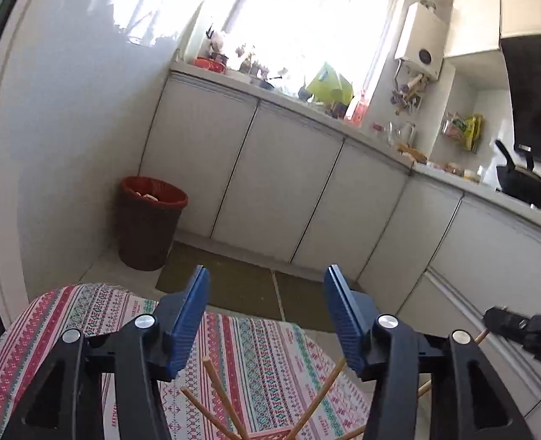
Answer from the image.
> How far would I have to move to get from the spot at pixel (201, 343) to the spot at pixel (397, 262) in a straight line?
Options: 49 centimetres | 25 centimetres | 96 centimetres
96 centimetres
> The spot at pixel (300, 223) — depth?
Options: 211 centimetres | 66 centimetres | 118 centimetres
118 centimetres
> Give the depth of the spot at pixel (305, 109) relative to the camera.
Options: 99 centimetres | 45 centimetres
99 centimetres
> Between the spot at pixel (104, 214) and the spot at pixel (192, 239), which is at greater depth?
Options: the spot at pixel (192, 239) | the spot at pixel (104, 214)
the spot at pixel (192, 239)
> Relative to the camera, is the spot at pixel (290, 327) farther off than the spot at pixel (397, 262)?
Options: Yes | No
No
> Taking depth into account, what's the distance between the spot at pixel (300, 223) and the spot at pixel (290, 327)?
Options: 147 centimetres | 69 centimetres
69 centimetres
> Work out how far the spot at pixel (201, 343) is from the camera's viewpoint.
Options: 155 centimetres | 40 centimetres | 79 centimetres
40 centimetres
